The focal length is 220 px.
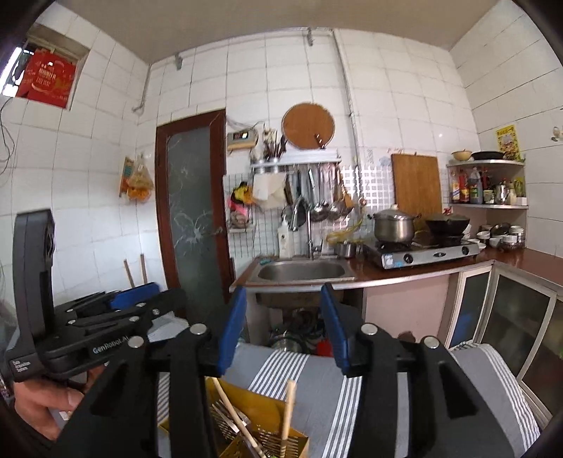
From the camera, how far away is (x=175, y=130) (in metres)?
1.470

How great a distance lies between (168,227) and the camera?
5.181 ft

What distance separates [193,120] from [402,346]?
1821 millimetres

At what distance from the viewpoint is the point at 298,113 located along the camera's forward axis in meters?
1.359

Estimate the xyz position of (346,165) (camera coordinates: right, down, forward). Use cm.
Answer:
(43.7, -45.1, 138.9)

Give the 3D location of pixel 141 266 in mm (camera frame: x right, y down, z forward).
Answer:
(-1229, 303, 1591)

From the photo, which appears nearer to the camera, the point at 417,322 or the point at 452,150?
the point at 417,322

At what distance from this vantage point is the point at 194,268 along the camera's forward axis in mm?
1612

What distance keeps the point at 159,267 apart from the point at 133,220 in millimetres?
474

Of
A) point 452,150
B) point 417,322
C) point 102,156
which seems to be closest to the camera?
point 417,322

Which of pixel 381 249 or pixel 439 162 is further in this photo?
pixel 439 162

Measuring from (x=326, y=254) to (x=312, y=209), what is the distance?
1.044 feet

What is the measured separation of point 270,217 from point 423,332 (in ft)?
4.113

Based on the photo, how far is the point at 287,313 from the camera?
1510 mm

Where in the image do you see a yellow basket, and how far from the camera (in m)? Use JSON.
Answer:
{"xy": [260, 404], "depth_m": 0.169}

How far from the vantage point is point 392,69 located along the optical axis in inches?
49.39

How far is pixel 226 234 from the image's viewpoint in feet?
5.022

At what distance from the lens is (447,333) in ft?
2.945
